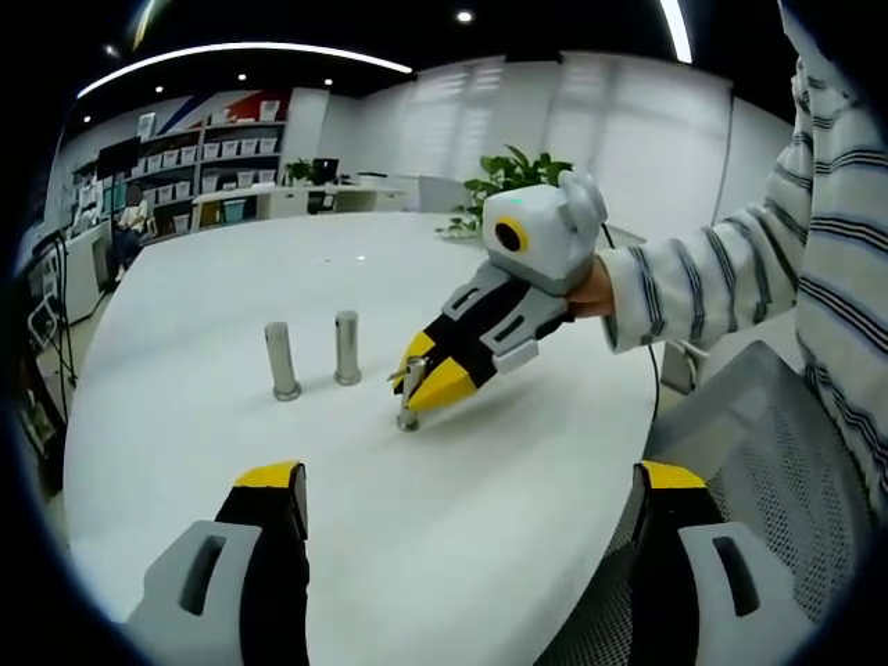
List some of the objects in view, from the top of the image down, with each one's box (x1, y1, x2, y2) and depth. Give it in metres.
- green potted plant: [437, 144, 573, 240], 0.882 m
- black computer monitor: [312, 158, 339, 185], 2.995 m

